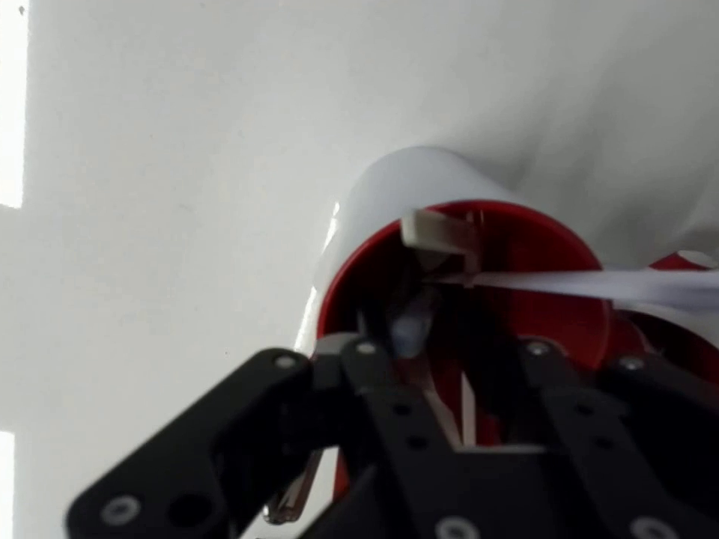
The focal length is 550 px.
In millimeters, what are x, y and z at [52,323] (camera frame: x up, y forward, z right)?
(-30, 297, -173)

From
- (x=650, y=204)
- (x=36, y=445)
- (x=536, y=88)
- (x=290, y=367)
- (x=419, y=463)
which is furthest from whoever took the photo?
(x=36, y=445)

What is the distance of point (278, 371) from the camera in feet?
0.378

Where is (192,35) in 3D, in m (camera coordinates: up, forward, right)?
(0.103, 0.236, -0.074)

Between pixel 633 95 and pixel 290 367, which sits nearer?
pixel 290 367

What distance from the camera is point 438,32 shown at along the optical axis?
23.6cm

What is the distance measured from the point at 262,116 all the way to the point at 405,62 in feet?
0.223

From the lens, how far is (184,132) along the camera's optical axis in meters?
0.254

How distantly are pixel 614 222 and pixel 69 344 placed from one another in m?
0.295

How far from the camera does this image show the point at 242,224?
272mm

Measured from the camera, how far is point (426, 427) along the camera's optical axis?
0.094m

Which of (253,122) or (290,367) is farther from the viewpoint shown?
(253,122)

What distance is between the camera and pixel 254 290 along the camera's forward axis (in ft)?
0.945

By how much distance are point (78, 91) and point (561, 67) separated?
21.6cm

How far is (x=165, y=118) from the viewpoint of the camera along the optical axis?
251mm

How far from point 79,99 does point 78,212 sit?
57 mm

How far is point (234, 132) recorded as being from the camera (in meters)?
0.254
